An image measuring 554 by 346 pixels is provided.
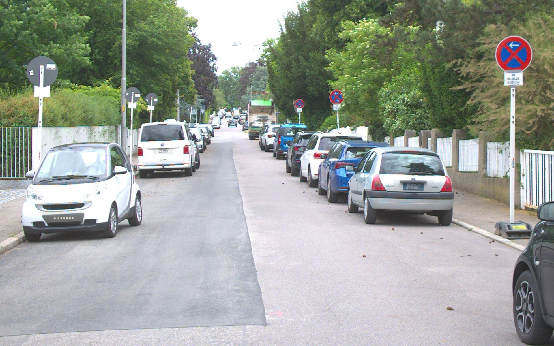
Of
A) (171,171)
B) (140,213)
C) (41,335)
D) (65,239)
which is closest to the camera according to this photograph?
(41,335)

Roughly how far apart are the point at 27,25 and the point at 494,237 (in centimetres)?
2963

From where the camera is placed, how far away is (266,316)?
28.6 ft

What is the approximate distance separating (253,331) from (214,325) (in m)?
0.50

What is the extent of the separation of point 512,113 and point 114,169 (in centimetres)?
900

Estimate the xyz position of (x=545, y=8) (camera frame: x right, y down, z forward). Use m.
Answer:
(6.54, -3.87, 23.95)

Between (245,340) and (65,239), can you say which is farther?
(65,239)

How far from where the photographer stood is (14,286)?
438 inches

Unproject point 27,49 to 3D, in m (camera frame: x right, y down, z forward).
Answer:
(-10.50, -5.07, 41.90)

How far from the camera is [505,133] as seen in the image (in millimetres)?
22218

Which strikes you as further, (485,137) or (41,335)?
(485,137)

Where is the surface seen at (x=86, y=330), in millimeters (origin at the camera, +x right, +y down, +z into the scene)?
(-1599, 1357, 8363)

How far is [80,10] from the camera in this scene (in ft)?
167

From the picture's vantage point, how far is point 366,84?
1540 inches

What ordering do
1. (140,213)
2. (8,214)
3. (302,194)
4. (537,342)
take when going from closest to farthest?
(537,342), (140,213), (8,214), (302,194)

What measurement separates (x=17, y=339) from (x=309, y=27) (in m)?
67.8

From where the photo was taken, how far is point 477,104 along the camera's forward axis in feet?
72.4

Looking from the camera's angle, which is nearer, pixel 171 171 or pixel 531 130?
pixel 531 130

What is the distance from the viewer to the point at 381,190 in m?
17.8

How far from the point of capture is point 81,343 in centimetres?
791

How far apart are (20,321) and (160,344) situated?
1.84 metres

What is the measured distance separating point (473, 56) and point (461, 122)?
2819 millimetres

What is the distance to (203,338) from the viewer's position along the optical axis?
7.81 metres
